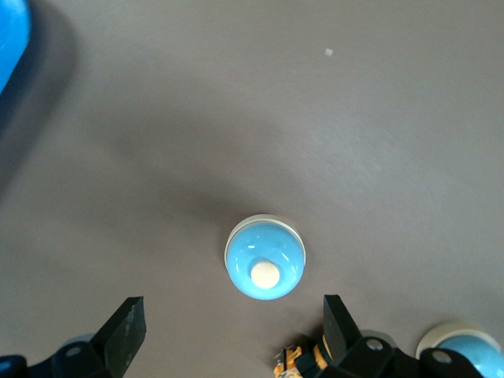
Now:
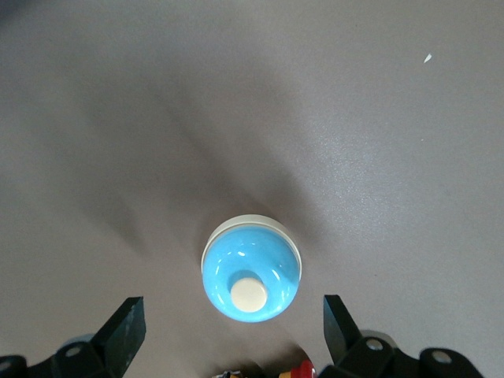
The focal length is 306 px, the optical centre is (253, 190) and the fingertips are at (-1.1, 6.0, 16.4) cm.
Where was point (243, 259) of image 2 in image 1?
[254, 250]
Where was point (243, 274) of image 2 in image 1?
[256, 261]
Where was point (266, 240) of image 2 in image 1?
[268, 231]
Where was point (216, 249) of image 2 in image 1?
[232, 250]
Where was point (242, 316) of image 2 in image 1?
[267, 294]
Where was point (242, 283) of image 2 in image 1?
[258, 267]
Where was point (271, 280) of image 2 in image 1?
[280, 259]
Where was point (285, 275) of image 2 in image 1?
[290, 252]
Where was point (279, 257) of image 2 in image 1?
[282, 240]
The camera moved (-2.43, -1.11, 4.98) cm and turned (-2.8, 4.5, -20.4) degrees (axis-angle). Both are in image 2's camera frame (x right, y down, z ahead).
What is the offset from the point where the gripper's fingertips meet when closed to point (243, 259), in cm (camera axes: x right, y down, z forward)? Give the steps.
Same point in image 1: (254, 250)
Lens distortion: small
With the camera's turn undone = (254, 250) rotated by (2.8, -4.5, 20.4) degrees = (212, 228)
Shift in x = 212 - 243 = -31 px
Pixels from centre = 212 - 253 = -41 px
Depth = (focal length * move right - pixels from centre * move ahead) / shift = (306 * (-2.43) - (-41) * 4.98) / (-31) = (-743.58 - (-204.18)) / (-31) = -539.4 / (-31) = 17.4 cm
Right of the camera = (x - centre x) * depth / focal length = (243 - 253) * 17.4 / 306 = -0.6 cm
Down from the camera = (y - centre y) * depth / focal length = (259 - 190) * 17.4 / 306 = 3.9 cm
From the fingertips = (right, down, depth) - fingertips = (-0.6, 3.9, 17.4) - (-1.1, 6.0, 16.4) = (0.5, -2.1, 1.0) cm
Between the fingers? no
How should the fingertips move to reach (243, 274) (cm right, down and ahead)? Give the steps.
Same point in image 1: (256, 261)
Lens distortion: small
With the camera's turn undone = (256, 261) rotated by (2.8, -4.5, 20.4) degrees = (210, 238)
Shift in y = 238 - 274 = -36 px
Pixels from centre = 238 - 190 = 48 px
Depth = (focal length * move down - pixels from centre * move ahead) / shift = (306 * (-1.11) - 48 * 4.98) / (-36) = (-339.66 - 239.04) / (-36) = -578.7 / (-36) = 16.1 cm
Right of the camera = (x - centre x) * depth / focal length = (243 - 253) * 16.1 / 306 = -0.5 cm
Down from the camera = (y - centre y) * depth / focal length = (274 - 190) * 16.1 / 306 = 4.4 cm
From the fingertips = (right, down, depth) - fingertips = (-0.5, 4.4, 16.1) - (-1.1, 6.0, 16.4) = (0.6, -1.6, -0.3) cm
Between the fingers? maybe
